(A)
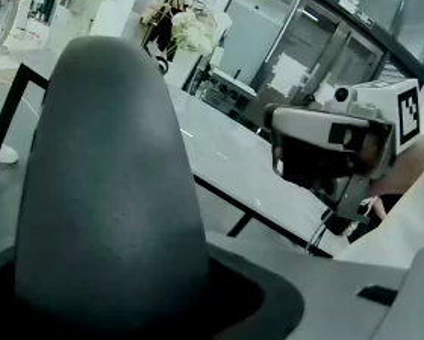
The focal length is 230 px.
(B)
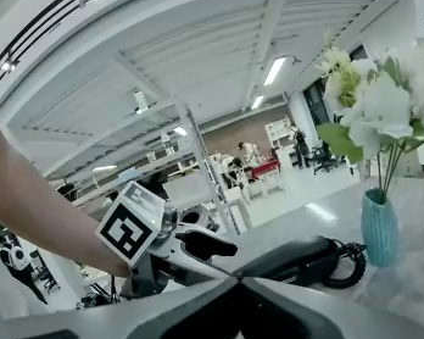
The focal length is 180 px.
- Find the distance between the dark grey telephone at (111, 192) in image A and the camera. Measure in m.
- 0.073 m
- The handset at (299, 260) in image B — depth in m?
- 0.223 m
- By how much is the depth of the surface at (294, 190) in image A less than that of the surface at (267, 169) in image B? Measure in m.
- 3.339 m
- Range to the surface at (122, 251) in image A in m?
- 0.071 m
